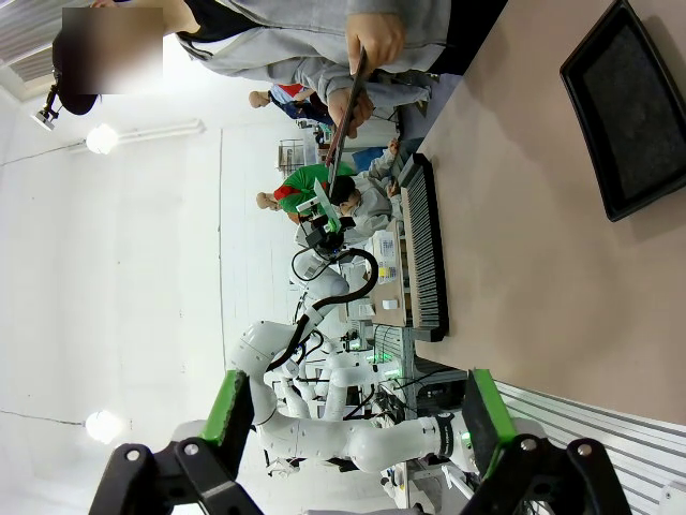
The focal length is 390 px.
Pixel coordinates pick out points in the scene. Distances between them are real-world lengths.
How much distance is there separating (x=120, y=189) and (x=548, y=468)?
6.337 m

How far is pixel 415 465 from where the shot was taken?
7.192ft

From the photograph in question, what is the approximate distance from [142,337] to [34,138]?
3.688 m

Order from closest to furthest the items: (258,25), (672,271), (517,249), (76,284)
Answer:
(672,271) → (517,249) → (258,25) → (76,284)

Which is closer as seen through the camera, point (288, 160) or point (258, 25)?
point (258, 25)

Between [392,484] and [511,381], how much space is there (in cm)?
198.8

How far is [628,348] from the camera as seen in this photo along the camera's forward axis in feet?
1.068

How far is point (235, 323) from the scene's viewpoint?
5.264 meters

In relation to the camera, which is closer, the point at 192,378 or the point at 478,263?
the point at 478,263

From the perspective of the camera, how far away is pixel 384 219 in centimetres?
270.6

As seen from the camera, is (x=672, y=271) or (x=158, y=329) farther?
(x=158, y=329)

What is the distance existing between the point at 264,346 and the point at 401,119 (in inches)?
170.66

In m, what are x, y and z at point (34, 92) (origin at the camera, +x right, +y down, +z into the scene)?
(-4.117, -2.299, 3.549)

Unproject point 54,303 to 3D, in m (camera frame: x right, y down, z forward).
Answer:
(-4.303, 0.548, 4.573)

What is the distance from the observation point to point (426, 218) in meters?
0.968

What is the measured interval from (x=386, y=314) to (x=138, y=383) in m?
4.353

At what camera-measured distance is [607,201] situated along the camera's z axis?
321mm

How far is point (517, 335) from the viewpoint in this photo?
581mm

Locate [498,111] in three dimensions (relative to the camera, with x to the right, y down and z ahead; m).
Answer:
(0.260, -0.261, 0.581)

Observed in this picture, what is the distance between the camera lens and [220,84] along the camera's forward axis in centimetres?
475.2

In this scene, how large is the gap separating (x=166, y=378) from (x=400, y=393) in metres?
4.175

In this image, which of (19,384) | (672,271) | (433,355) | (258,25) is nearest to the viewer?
(672,271)

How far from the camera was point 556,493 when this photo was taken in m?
0.083
